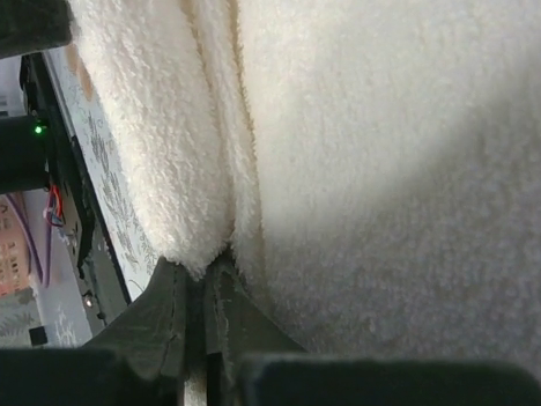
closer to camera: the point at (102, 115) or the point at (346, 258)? the point at (346, 258)
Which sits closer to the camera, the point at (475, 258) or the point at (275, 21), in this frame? the point at (475, 258)
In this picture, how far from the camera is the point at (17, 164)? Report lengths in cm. 37.0 cm
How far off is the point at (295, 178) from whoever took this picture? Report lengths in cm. 12.2 cm
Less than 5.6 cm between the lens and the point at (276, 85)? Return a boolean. false
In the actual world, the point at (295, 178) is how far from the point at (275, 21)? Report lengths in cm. 3.7 cm
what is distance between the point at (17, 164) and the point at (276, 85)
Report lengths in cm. 31.7 cm
